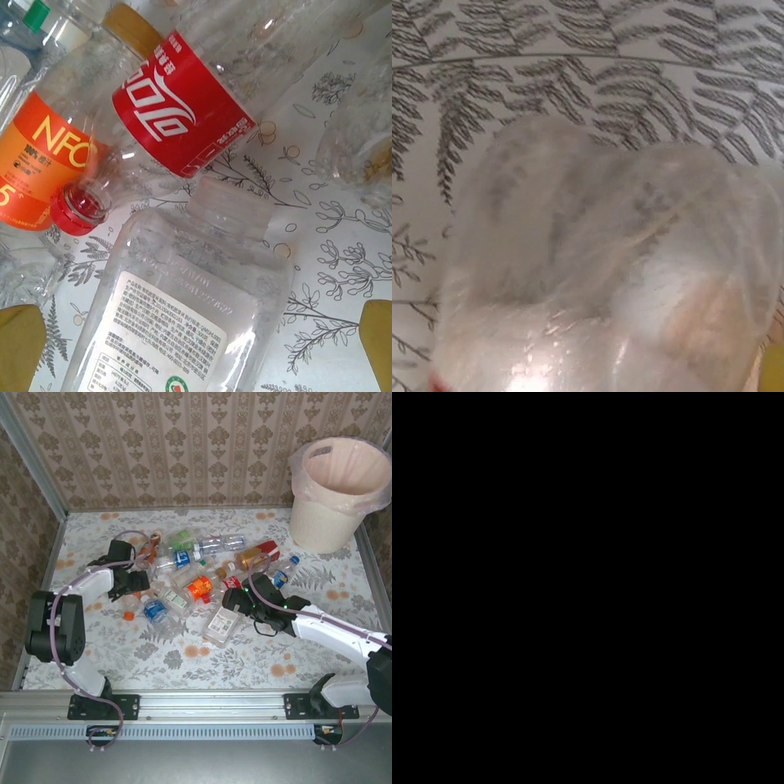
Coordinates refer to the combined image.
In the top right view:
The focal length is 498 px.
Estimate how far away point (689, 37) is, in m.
0.125
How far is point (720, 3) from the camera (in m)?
0.125
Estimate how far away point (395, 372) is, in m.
0.127
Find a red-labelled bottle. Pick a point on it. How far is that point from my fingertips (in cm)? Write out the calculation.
Where the fingertips would meet: pixel (553, 369), depth ≈ 9.4 cm
Red-labelled bottle: pixel (603, 289), depth ≈ 12.1 cm
Ahead = object depth − fingertip depth = 12.1 − 9.4 = 2.7 cm
Right of the fingertips ≈ 1.3 cm
Down from the fingertips ≈ -1.0 cm
Total distance = √(ahead² + right² + down²) = √(2.7² + 1.3² + (-1.0)²) = 3.2 cm
